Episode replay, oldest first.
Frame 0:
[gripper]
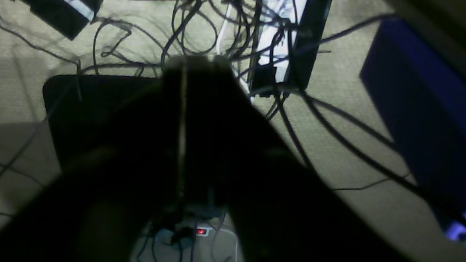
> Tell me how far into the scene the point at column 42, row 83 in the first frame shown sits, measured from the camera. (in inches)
The z-distance from the camera to the point at column 42, row 83 in the first frame shown is 27.6 inches.
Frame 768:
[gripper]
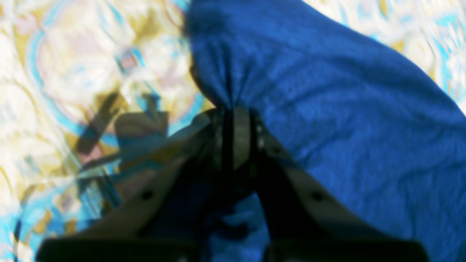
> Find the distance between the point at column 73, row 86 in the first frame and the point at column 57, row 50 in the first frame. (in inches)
As the crow flies, the point at column 73, row 86 in the first frame to the point at column 57, row 50 in the first frame is 3.2 inches.
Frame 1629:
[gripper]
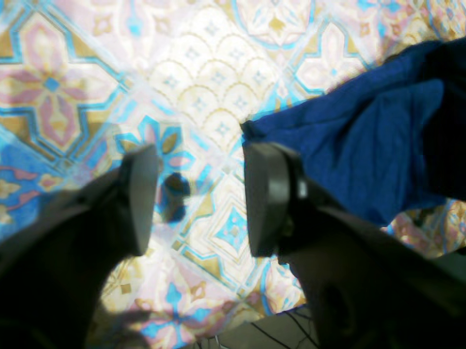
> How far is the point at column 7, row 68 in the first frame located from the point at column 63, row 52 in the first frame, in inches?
From the point at column 7, row 68 in the first frame to the point at column 63, row 52 in the first frame it is 5.4 inches.
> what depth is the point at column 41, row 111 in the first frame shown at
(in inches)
The camera depth at the point at column 41, row 111 in the first frame shown is 29.3 inches.
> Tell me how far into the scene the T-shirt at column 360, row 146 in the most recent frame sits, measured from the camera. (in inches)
Seen from the camera, the T-shirt at column 360, row 146 in the most recent frame lies at a depth of 11.1 inches.
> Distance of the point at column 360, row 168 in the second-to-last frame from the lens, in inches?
As far as I can tell, the point at column 360, row 168 in the second-to-last frame is 5.3 inches from the camera.
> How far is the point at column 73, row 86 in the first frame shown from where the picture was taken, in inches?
In camera coordinates, the point at column 73, row 86 in the first frame shown has a depth of 27.5 inches.
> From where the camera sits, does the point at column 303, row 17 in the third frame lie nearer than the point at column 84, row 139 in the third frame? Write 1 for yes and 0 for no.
0
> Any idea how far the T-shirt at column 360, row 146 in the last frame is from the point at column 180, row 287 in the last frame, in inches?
The vector from the T-shirt at column 360, row 146 in the last frame to the point at column 180, row 287 in the last frame has a length of 8.8 inches.
